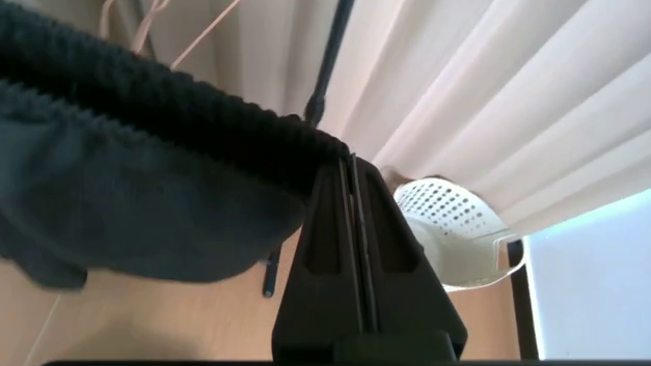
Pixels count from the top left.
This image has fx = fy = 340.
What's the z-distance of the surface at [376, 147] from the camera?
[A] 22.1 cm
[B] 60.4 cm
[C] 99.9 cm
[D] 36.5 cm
C
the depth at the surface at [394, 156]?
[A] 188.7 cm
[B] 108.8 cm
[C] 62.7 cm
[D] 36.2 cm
B
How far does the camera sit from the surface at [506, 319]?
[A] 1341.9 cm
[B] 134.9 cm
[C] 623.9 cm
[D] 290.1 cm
B
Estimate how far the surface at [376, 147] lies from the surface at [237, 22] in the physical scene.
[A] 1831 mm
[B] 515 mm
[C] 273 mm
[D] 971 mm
B
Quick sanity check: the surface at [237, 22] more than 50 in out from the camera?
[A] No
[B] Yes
A
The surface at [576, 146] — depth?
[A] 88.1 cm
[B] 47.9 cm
A
